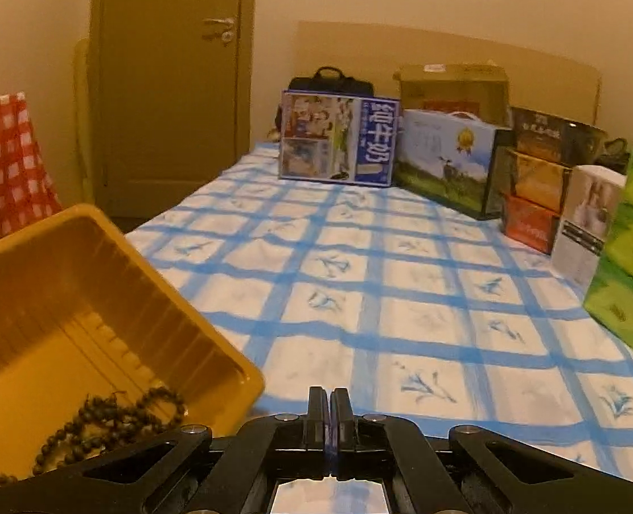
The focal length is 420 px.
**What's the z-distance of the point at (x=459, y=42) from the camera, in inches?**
61.9

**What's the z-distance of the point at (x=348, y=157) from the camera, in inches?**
40.6

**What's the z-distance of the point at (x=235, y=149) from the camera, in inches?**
78.6

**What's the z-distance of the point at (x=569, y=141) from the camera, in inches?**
25.6

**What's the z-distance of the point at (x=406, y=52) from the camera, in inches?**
64.3

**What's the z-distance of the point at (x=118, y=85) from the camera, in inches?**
76.6

